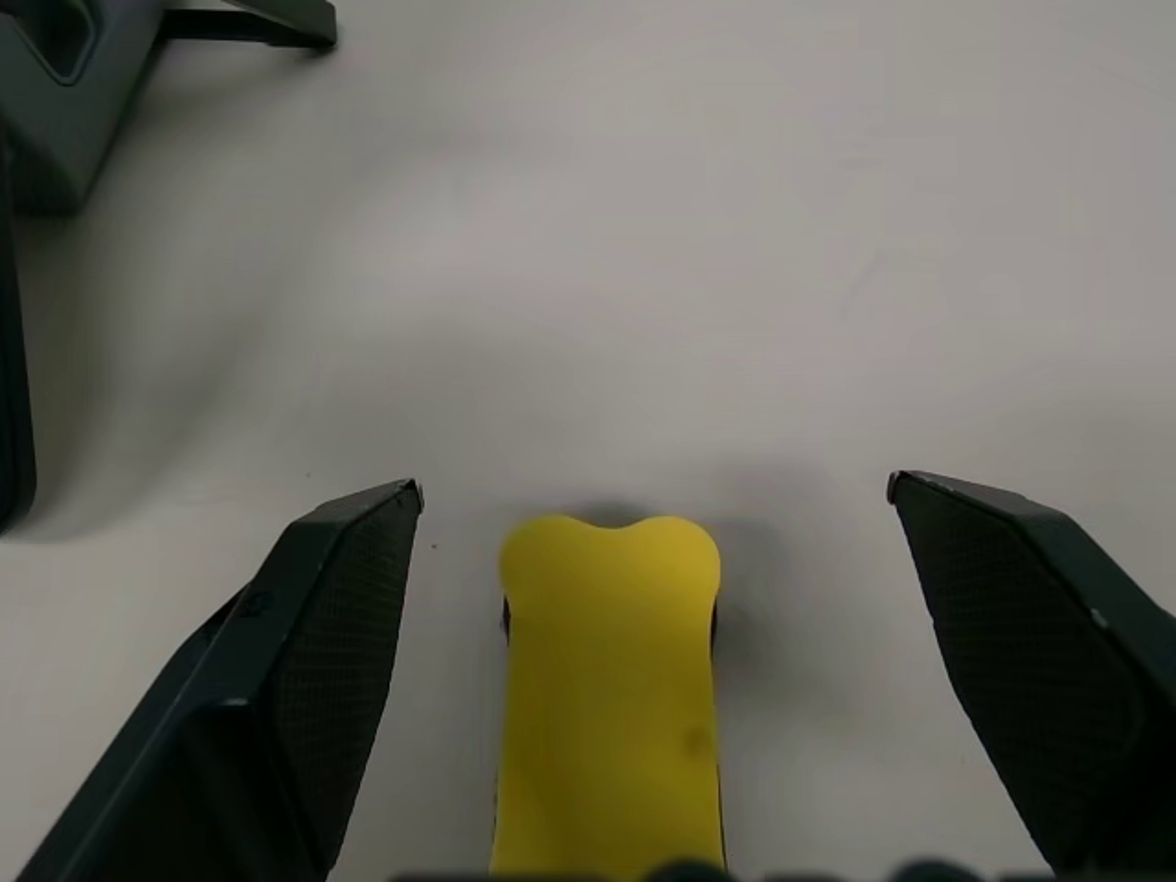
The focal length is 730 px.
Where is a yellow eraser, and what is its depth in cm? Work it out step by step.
Pixel: (610, 689)
Endpoints: (506, 699), (713, 699)
Apparent span = 713 - 506 = 207 px
Physical span ≈ 3.1 cm
Depth = focal length · physical span / apparent span = 730 · 3.1 / 207 = 10.9 cm
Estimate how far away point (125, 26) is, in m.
0.153
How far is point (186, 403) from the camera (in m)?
0.146
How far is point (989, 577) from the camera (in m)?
0.079
